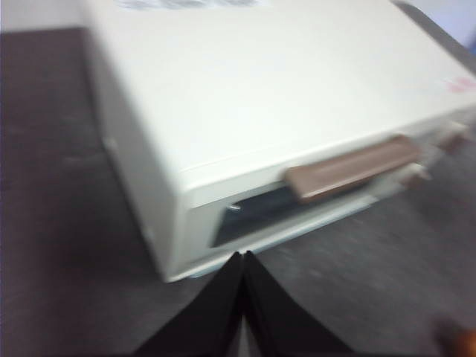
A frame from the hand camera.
How much must you move, and which ways, to put your fingers on the cream-white toaster oven? Report lengths in mm.

10 right / 22 up / 138 forward

